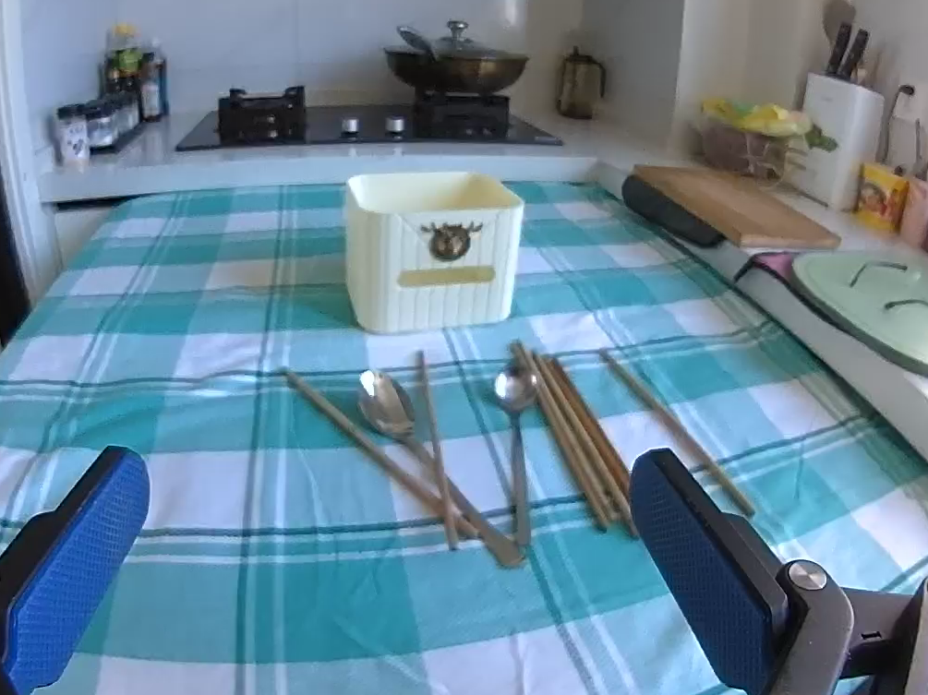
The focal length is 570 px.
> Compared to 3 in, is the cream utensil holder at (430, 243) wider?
yes
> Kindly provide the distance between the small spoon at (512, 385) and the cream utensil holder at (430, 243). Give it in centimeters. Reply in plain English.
The distance of the small spoon at (512, 385) from the cream utensil holder at (430, 243) is about 15 cm.
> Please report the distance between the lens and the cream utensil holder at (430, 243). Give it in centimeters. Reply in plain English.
The cream utensil holder at (430, 243) appears at a camera distance of 52 cm.
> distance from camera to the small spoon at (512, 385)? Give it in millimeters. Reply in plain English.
The z-distance from the camera to the small spoon at (512, 385) is 454 mm.
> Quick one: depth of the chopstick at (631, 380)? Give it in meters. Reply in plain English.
The chopstick at (631, 380) appears at a camera distance of 0.48 m.
